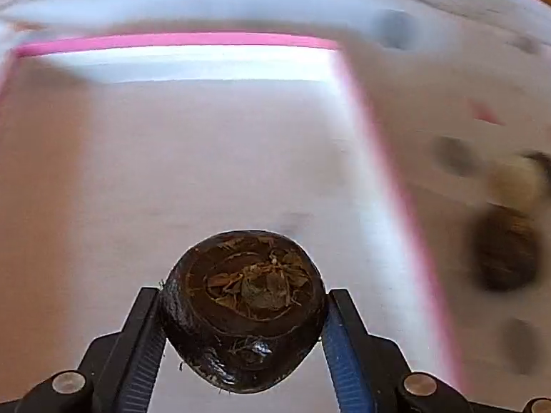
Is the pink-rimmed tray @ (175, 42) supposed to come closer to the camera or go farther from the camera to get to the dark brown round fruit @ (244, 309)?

closer

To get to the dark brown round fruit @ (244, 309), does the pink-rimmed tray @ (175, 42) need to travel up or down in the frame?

down

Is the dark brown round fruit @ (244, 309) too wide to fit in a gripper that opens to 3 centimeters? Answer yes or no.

yes

